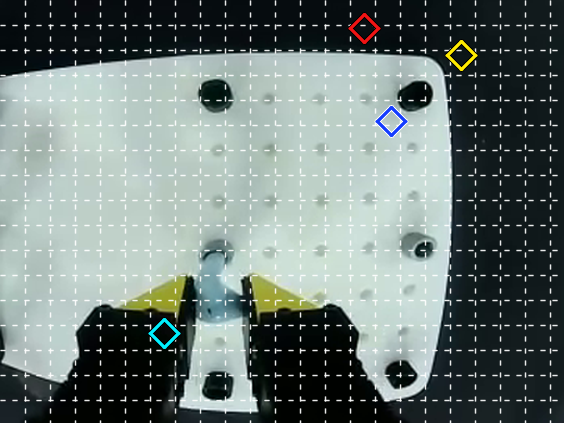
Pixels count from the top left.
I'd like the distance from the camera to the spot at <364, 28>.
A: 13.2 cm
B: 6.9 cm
A
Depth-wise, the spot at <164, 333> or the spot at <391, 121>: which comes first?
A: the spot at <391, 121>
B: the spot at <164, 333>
B
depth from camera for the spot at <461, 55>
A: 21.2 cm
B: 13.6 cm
B
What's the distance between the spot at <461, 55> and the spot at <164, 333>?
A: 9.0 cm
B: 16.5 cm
B
